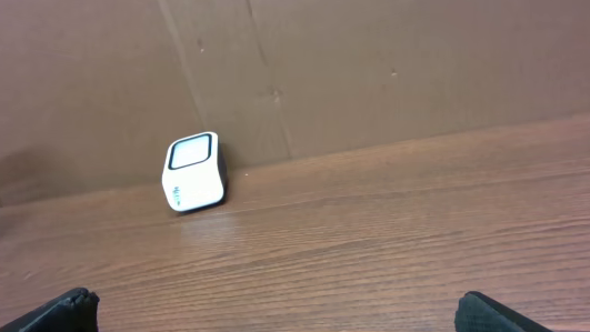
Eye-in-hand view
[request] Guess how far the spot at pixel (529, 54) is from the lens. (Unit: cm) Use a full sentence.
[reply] From the lens, the spot at pixel (529, 54) is about 51.2 centimetres away.
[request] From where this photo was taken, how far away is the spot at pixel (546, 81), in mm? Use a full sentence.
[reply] The spot at pixel (546, 81) has a depth from the camera of 523 millimetres.
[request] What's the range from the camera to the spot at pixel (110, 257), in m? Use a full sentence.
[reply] The spot at pixel (110, 257) lies at roughly 0.500 metres from the camera.
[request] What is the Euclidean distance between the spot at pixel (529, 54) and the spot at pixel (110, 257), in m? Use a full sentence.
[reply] distance from the spot at pixel (529, 54) to the spot at pixel (110, 257) is roughly 0.655 metres
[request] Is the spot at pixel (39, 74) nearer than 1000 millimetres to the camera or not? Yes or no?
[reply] Yes
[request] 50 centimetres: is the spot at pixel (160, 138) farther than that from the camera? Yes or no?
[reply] Yes
